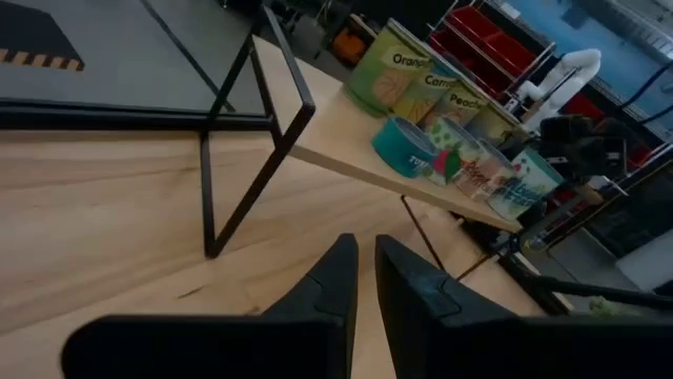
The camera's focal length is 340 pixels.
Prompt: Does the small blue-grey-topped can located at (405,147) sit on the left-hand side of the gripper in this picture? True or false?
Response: false

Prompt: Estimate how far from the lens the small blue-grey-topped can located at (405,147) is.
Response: 334 mm

